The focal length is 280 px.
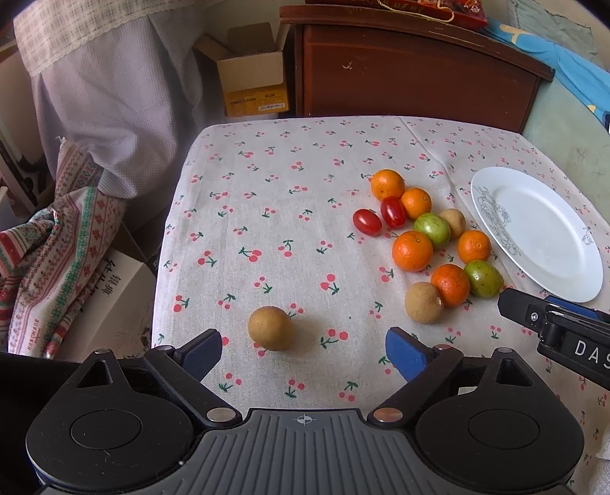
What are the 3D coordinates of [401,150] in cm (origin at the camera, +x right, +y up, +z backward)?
(11.9, 14.1, -32.1)

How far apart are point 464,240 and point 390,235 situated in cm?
6.5

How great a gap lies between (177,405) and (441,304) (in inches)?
6.66

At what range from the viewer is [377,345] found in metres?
0.180

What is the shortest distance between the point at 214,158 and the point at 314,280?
7.89 inches

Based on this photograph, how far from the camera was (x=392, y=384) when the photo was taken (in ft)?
0.535

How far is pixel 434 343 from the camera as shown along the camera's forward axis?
17.9cm

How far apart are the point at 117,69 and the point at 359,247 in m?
0.466

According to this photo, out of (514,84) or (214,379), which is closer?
(214,379)

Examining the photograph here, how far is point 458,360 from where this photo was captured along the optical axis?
0.083 metres

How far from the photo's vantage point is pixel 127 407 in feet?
0.181

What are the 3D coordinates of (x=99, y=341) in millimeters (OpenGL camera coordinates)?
(-288, -109, -310)

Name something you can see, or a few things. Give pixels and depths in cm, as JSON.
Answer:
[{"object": "cardboard box", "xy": [252, 76], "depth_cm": 44.1}]

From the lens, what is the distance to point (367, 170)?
0.959 feet

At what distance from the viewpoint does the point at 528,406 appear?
0.051 m

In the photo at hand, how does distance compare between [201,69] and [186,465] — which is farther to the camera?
[201,69]

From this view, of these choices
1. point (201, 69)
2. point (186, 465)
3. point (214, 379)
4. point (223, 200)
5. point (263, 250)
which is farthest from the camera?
point (201, 69)

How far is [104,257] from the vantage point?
37.4 centimetres
